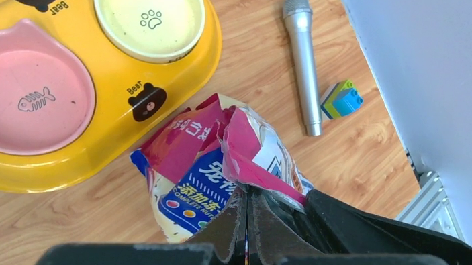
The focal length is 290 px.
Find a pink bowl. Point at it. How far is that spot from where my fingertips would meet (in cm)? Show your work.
Where the fingertips would meet: at (246, 191), depth: about 14.9 cm
Pink bowl: at (27, 98), depth: about 31.7 cm
Forward = object depth - fingertip depth = 31.7 - 14.9 = 16.8 cm
Right of the fingertips: about -24.4 cm
Down from the fingertips: about -8.3 cm
Straight-line distance = sqrt(forward^2 + right^2 + down^2) = sqrt(16.8^2 + (-24.4)^2 + (-8.3)^2) = 30.8 cm
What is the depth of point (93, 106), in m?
0.322
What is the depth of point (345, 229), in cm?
12.8
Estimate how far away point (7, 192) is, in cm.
32.2
